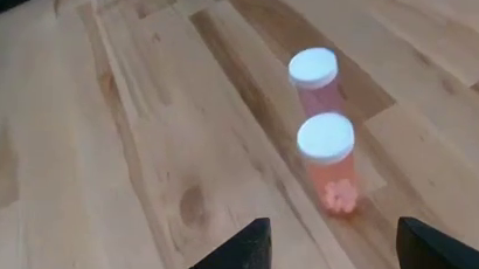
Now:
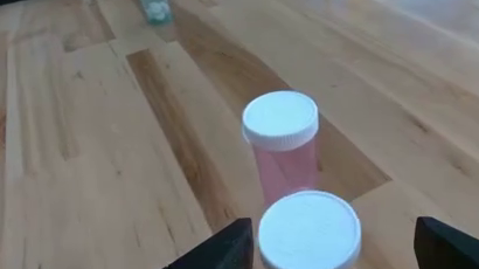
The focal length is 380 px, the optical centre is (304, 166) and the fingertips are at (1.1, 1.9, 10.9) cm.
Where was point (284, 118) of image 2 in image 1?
[317, 66]
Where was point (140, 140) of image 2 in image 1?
[213, 86]
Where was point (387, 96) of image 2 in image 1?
[396, 34]
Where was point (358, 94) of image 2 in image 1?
[375, 34]
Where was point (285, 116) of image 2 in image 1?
[317, 65]
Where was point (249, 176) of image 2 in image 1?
[295, 105]
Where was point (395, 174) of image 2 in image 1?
[400, 98]
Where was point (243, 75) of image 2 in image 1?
[282, 25]
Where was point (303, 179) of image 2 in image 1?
[332, 105]
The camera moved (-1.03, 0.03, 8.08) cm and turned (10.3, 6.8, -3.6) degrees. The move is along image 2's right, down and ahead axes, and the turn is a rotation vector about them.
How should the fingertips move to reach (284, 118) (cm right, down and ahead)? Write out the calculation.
In image 1: (317, 66)
Lens distortion: small, but there's too little parallax to triangulate reliably
Depth: about 12.9 cm
Right of the camera = (x - centre x) * depth / focal length = (284 - 304) * 12.9 / 380 = -0.7 cm
Down from the camera = (y - centre y) * depth / focal length = (118 - 166) * 12.9 / 380 = -1.6 cm
Offset = (right, down, depth) - fingertips = (-0.7, -1.6, 12.9) - (1.1, 1.9, 10.9) = (-1.8, -3.5, 2.0) cm
Would closing now pinch that exact spot? no
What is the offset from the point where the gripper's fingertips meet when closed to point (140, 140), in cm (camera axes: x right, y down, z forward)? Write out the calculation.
In image 1: (213, 86)
Lens distortion: small
With the camera's turn undone = (213, 86) rotated by (-10.3, -6.8, 3.6) degrees = (170, 147)
Shift in x = 170 - 140 = 30 px
Pixels from centre = 170 - 304 = -134 px
Depth = (focal length * move right - pixels from centre * move ahead) / shift = (380 * (-1.03) - (-134) * 8.08) / 30 = (-391.4 - (-1082.72)) / 30 = 691.32 / 30 = 23.0 cm
Right of the camera = (x - centre x) * depth / focal length = (140 - 304) * 23.0 / 380 = -9.9 cm
Down from the camera = (y - centre y) * depth / focal length = (140 - 166) * 23.0 / 380 = -1.6 cm
Offset = (right, down, depth) - fingertips = (-9.9, -1.6, 23.0) - (1.1, 1.9, 10.9) = (-11.0, -3.5, 12.1) cm
Would closing now pinch that exact spot? no
